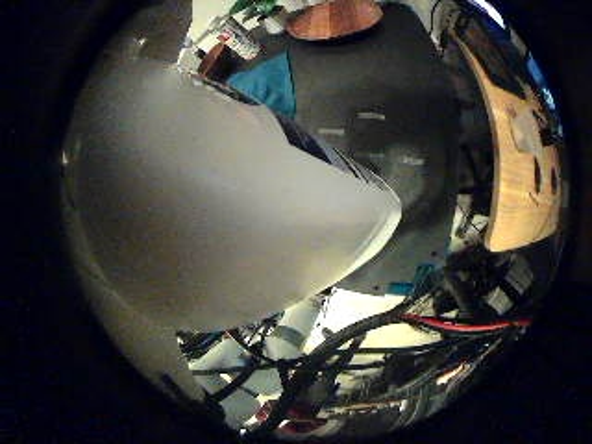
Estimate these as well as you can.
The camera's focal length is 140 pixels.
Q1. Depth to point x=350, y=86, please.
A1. around 23.5cm

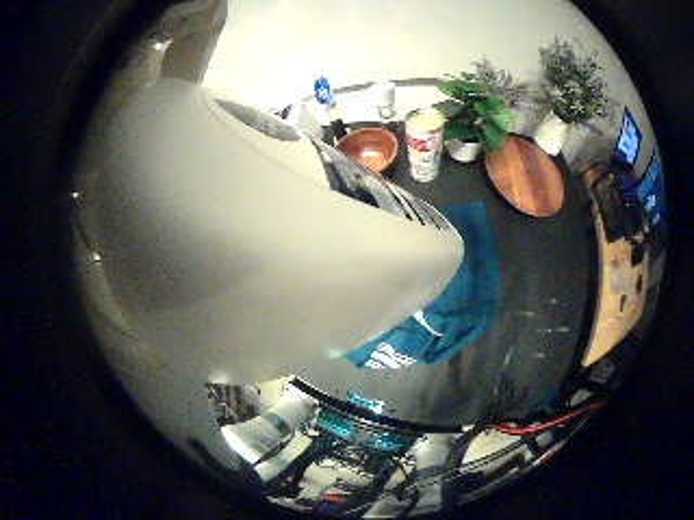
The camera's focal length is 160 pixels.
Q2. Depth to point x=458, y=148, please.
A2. around 36.4cm

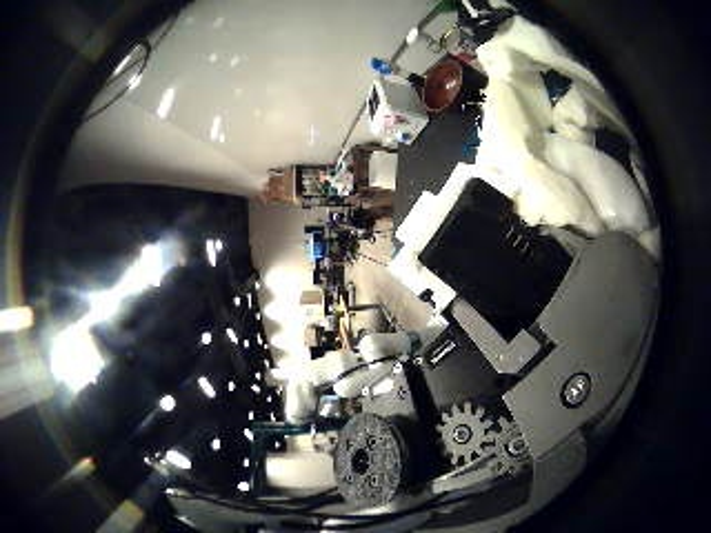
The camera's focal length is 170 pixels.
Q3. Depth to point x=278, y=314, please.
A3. around 553.5cm

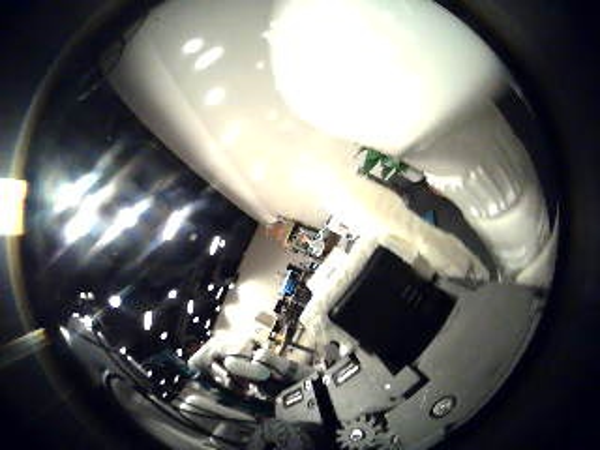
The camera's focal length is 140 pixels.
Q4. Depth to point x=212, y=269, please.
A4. around 423.3cm

